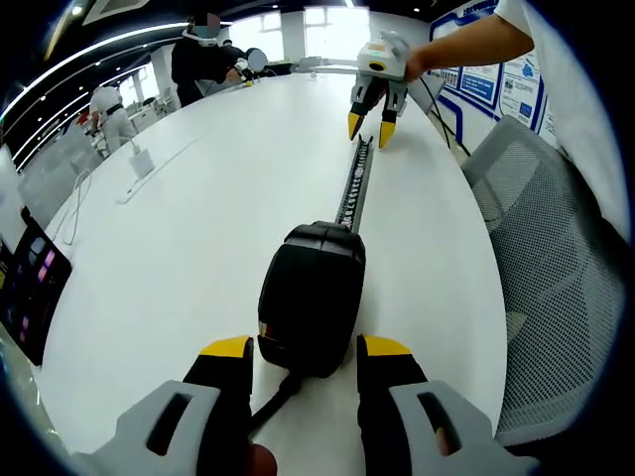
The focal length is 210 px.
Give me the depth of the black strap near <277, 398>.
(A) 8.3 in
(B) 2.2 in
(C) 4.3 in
C

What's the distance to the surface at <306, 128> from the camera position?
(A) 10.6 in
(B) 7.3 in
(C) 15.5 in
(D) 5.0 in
C

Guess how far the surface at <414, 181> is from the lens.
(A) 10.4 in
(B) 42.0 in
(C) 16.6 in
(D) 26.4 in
A

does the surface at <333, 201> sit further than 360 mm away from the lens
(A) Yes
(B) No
B

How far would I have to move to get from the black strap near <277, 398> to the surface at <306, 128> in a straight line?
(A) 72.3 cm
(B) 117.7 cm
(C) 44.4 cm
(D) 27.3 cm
C

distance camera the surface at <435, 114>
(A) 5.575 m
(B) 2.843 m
B

